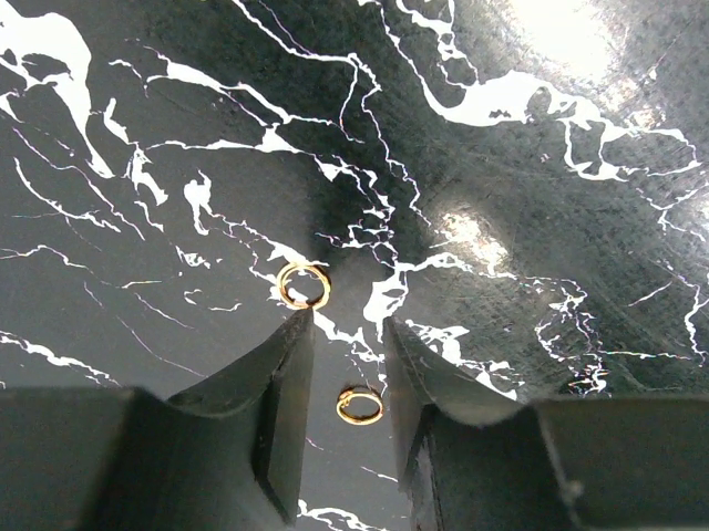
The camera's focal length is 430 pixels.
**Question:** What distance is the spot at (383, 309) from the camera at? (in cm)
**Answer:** 17.0 cm.

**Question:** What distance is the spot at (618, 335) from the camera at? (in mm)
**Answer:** 169 mm.

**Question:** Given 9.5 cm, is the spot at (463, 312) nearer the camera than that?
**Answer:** No.

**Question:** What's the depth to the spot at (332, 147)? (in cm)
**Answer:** 14.0 cm.

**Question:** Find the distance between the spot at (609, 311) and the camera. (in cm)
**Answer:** 16.3 cm.

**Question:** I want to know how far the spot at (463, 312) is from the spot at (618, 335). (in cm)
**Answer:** 6.2 cm.

